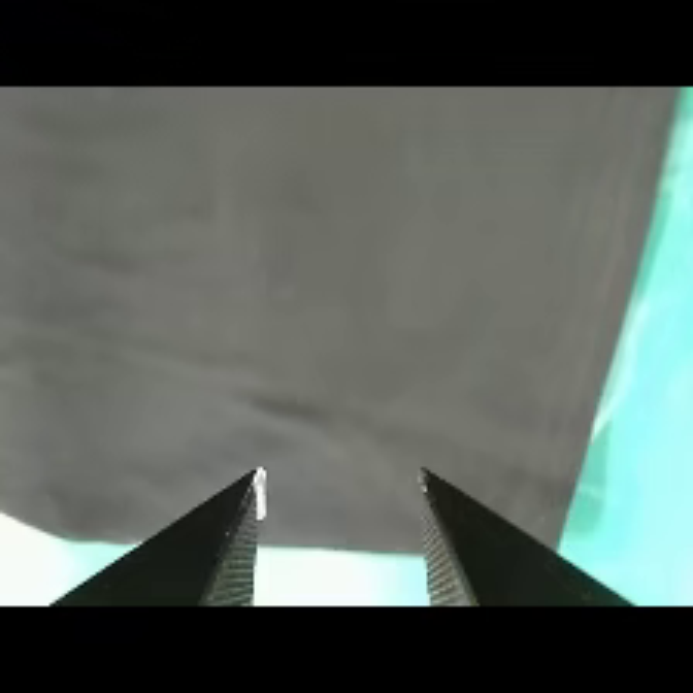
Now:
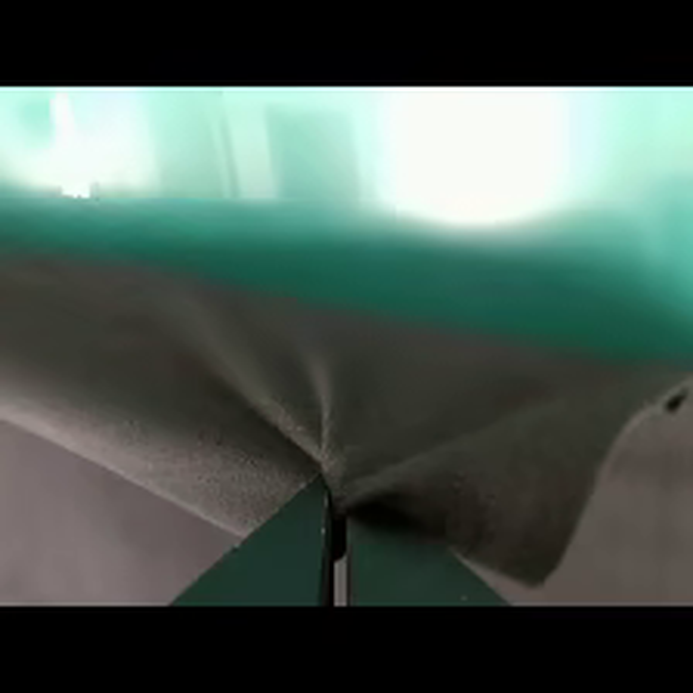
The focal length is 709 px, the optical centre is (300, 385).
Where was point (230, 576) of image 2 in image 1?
on the gripper
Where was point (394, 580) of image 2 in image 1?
on the gripper
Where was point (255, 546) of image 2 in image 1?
on the gripper
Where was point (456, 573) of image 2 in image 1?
on the gripper
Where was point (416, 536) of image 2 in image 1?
on the gripper
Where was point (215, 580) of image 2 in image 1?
on the gripper
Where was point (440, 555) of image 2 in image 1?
on the gripper
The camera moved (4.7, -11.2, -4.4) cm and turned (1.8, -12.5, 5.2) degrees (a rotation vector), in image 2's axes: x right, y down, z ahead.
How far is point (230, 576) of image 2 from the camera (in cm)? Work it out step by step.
In image 1: it moves with the camera, so can't triangulate
Depth by eye ≈ 11.2 cm
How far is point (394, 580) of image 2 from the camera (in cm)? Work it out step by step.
In image 1: it moves with the camera, so can't triangulate
Depth by eye ≈ 11.1 cm
